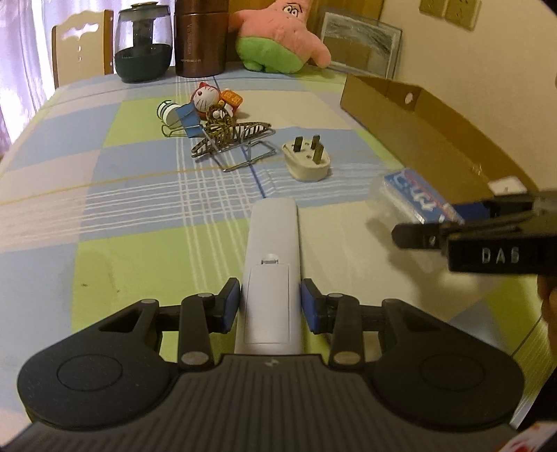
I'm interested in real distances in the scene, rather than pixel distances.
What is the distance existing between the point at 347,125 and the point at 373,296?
28.1 cm

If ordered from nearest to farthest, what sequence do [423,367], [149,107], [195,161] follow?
1. [423,367]
2. [195,161]
3. [149,107]

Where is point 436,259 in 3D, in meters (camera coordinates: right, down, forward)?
(0.115, 0.027, 0.155)

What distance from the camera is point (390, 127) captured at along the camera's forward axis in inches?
12.54

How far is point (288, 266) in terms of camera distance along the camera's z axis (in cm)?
16.1

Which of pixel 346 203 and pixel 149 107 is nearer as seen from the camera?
pixel 346 203

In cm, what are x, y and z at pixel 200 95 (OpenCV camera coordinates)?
(-9.4, -16.6, 30.6)

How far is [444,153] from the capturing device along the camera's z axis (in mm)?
246

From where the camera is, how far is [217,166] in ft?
0.878

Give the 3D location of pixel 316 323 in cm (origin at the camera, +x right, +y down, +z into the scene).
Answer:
(1.9, 4.4, 10.4)

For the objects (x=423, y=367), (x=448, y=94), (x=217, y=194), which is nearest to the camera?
(x=423, y=367)

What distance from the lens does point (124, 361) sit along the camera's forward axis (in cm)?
5.3

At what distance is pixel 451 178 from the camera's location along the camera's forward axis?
0.806ft

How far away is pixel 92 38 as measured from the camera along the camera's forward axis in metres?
0.688

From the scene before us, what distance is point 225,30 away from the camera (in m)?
0.416

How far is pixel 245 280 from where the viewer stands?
0.514 ft

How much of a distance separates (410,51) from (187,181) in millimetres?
629

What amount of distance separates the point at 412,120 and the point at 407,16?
1.531 ft

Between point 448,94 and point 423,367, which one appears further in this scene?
point 448,94

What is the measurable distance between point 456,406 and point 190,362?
0.066 meters

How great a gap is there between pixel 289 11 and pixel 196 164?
1.419 ft

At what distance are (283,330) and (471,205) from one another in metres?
0.175

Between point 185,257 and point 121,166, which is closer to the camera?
point 185,257
